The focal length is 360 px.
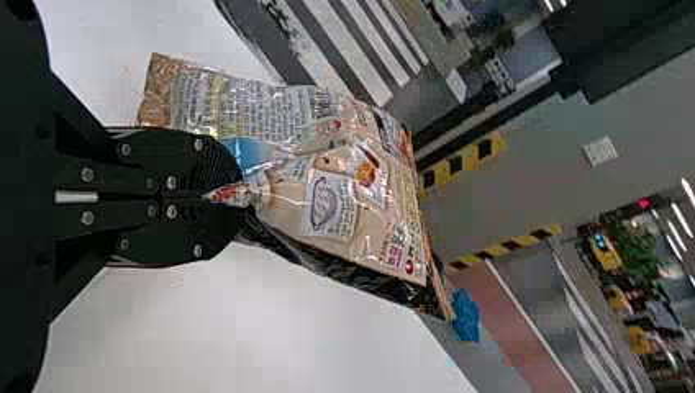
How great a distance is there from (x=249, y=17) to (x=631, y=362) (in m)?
9.639

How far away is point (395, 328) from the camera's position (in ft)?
1.794

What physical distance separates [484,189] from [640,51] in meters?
1.138

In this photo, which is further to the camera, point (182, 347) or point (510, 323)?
point (510, 323)

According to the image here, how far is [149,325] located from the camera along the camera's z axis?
0.956ft

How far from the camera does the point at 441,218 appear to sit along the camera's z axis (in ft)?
7.639

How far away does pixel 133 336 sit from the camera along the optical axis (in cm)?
27.9

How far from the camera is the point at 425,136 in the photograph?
2.116 meters

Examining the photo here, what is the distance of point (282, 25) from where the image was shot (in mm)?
2376

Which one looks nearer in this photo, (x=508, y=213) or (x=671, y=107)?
(x=671, y=107)

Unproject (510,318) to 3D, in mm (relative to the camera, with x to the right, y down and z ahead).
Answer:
(1327, 1044, 2985)

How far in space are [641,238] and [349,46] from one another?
908.9 cm

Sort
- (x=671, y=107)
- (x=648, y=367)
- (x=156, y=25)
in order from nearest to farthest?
(x=156, y=25)
(x=671, y=107)
(x=648, y=367)

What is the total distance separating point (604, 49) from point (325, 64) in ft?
6.247

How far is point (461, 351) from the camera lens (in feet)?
7.244

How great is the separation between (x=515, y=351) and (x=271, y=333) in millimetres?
3256

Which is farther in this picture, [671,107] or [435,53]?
[435,53]

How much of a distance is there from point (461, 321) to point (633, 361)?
27.187ft

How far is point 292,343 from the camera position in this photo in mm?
387

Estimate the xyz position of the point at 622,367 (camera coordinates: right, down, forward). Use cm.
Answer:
(496.6, 319.7, 651.8)

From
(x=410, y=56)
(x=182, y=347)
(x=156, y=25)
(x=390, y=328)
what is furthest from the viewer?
(x=410, y=56)

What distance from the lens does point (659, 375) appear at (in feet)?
26.093

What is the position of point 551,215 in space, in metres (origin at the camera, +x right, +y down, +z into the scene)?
(1.169, 0.121, 2.086)
